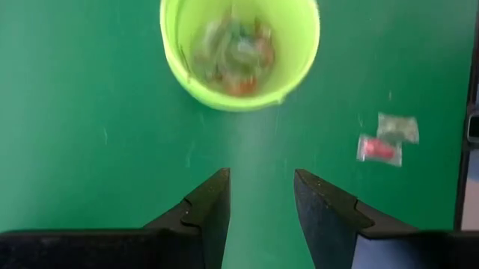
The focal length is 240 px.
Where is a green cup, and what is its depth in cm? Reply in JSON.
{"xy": [292, 16], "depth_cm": 24.4}
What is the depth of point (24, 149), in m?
0.298
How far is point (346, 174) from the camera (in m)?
0.371
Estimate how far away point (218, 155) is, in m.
0.338
